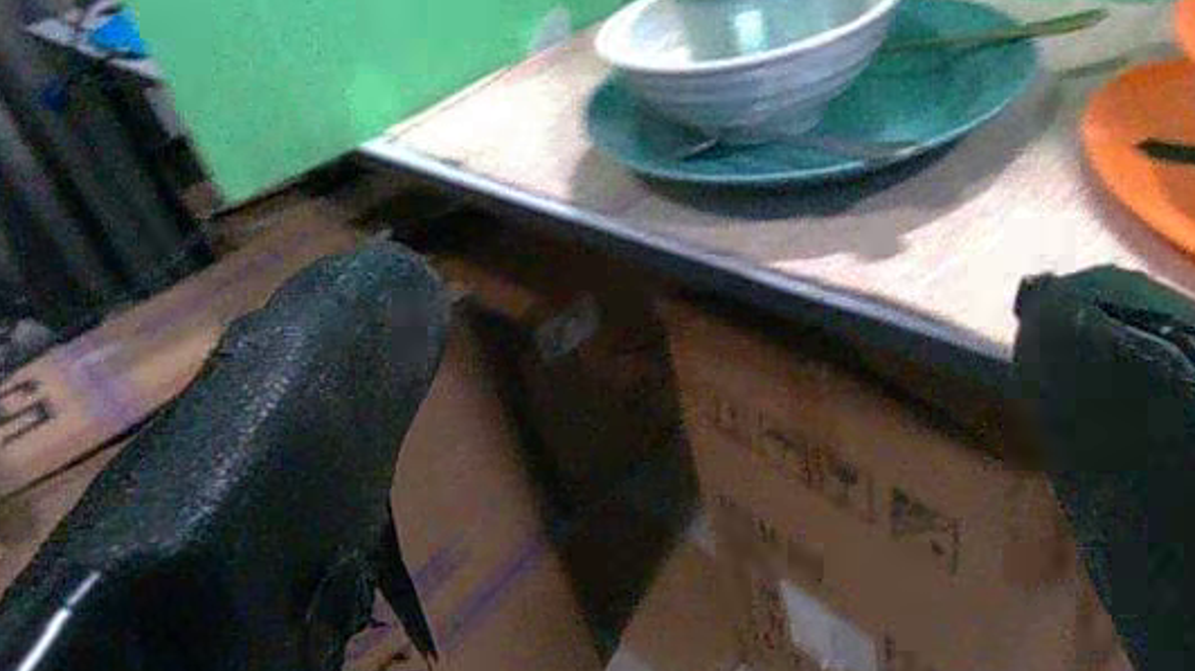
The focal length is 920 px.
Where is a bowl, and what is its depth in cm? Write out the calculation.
Pixel: (761, 95)
Edges: (625, 85), (887, 29)
Apparent size = sqrt((887 - 625)**2 + (85 - 29)**2) = 268 px
Actual size ~ 12.2 cm
Distance from the camera = focal length * actual size / apparent size = 920 * 12.2 / 268 = 41.9 cm
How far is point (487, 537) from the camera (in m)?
0.762
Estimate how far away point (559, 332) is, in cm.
82.4
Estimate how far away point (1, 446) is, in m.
0.674
